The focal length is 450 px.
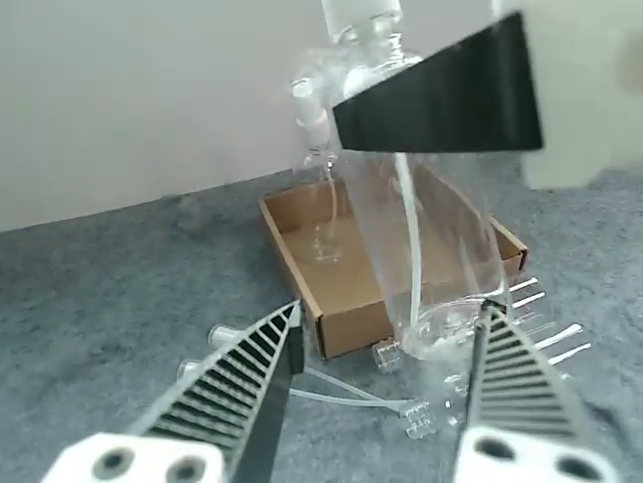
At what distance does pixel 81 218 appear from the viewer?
459mm

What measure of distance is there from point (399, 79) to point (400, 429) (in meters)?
0.215

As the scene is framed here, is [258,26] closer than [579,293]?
No

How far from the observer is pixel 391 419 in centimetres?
26.0

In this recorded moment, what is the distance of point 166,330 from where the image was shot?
33.1cm

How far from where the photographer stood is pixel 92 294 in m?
0.369

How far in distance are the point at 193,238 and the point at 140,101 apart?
0.445ft

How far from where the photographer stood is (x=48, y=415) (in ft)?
0.935

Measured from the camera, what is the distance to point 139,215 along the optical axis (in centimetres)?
45.2

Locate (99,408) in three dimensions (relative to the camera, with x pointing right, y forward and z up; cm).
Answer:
(-13.8, 28.5, -10.4)

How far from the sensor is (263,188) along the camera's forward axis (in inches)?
18.51

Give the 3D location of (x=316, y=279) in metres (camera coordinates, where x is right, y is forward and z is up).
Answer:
(-0.003, 0.354, -0.029)

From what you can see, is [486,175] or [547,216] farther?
[486,175]

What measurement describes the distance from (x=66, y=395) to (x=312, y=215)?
0.224 metres

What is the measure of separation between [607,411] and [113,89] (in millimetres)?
441

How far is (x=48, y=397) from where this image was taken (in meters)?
0.295

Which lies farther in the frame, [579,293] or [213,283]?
[213,283]

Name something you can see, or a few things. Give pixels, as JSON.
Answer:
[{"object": "held bottle", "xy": [432, 242]}]
